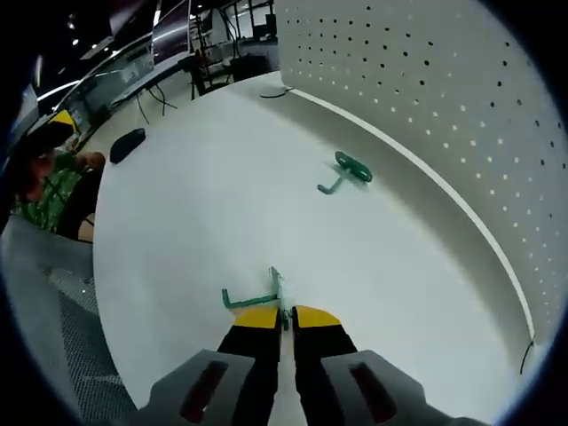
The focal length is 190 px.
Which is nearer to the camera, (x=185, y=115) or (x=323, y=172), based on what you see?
(x=323, y=172)

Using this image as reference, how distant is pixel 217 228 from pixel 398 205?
0.564ft

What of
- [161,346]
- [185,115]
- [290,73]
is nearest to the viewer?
[161,346]

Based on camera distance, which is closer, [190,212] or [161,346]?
[161,346]

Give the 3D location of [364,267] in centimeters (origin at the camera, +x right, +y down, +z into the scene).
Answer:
(5.9, 3.7, 13.3)

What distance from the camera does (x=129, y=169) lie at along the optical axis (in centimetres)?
23.2

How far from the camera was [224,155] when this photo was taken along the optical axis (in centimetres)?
21.2

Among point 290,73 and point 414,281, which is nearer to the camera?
point 414,281

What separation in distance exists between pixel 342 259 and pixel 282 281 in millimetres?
48

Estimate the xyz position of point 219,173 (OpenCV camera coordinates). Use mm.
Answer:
(-75, -52, 196)

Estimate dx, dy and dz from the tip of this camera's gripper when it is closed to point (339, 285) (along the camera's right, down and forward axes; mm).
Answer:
(27, -7, 0)

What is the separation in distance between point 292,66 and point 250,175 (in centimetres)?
24.6

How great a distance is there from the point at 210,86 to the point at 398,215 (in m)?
3.405

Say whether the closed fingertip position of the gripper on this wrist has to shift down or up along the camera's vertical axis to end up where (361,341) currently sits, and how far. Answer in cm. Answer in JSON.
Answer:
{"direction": "down", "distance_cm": 3.0}

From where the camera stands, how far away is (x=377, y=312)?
0.114 metres

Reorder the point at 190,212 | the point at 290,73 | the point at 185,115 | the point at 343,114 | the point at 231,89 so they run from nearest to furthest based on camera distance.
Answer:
the point at 190,212 → the point at 343,114 → the point at 290,73 → the point at 185,115 → the point at 231,89

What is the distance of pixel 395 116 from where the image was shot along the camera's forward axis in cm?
17.6

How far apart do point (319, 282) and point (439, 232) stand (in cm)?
13.3

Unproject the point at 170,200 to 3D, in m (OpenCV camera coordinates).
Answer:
(-0.131, -0.022, 0.182)

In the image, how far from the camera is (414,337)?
98 millimetres

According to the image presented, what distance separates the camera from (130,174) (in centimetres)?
22.3

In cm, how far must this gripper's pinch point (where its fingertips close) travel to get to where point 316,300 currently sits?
1.0

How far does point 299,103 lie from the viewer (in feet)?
0.911

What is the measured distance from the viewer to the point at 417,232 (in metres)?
0.143

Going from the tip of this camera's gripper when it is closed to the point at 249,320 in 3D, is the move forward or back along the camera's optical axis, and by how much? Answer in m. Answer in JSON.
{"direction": "back", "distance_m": 0.044}

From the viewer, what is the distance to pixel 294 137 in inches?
8.71
